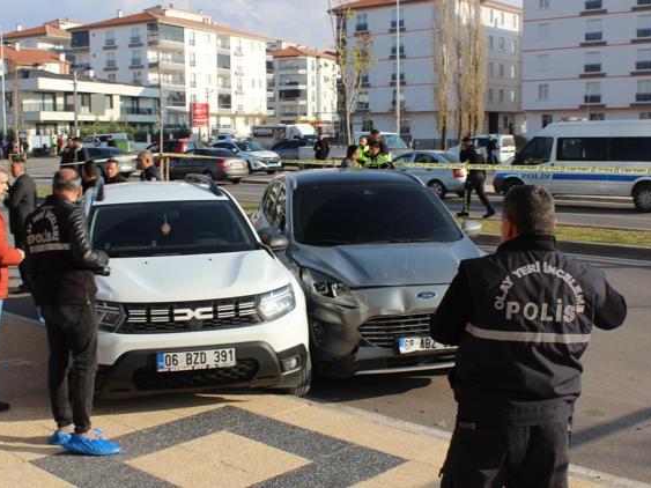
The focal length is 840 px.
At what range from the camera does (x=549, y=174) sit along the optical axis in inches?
886

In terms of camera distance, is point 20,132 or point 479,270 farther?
point 20,132

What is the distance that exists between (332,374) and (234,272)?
112cm

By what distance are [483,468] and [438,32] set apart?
228 feet

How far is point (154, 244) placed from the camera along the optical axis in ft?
22.2

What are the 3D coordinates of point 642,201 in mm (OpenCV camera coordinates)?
(7926, -1057, 21347)

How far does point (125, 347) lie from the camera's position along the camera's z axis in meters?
5.47

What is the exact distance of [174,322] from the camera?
559 centimetres

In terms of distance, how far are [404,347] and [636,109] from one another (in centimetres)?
6910

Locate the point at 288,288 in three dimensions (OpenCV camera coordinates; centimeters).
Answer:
(-27, 32, 610)

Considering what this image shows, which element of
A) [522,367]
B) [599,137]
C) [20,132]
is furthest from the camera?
[20,132]

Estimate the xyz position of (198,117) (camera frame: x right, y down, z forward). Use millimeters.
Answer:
(-7898, -7862, 51894)

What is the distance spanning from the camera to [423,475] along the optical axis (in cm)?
462

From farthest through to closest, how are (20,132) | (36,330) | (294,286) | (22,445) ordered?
1. (20,132)
2. (36,330)
3. (294,286)
4. (22,445)

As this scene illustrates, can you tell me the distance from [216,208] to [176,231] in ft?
1.73

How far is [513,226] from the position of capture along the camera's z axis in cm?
311

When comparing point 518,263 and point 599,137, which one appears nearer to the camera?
point 518,263

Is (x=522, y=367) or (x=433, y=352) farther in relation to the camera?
(x=433, y=352)

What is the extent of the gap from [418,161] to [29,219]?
2159 cm

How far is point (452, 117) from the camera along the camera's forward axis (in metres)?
68.8

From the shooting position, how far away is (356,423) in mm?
5531

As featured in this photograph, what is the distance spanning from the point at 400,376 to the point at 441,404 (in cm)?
79

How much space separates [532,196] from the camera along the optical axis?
3109mm
